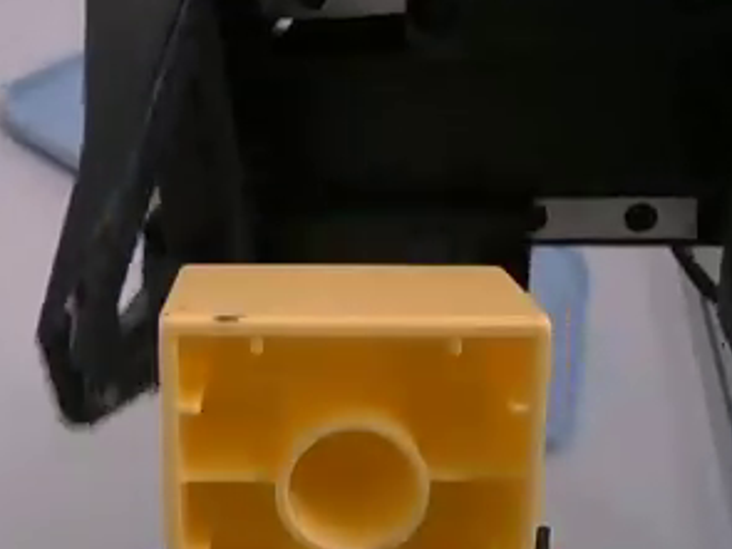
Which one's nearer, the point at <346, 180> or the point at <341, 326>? The point at <341, 326>.
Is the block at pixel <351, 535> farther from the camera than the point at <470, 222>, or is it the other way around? The point at <470, 222>.
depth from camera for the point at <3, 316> 42.0 centimeters.
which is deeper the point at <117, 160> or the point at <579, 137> The point at <579, 137>.
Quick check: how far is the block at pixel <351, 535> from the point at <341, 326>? 1.8 centimeters.
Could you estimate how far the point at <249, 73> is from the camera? 16.4 centimeters.
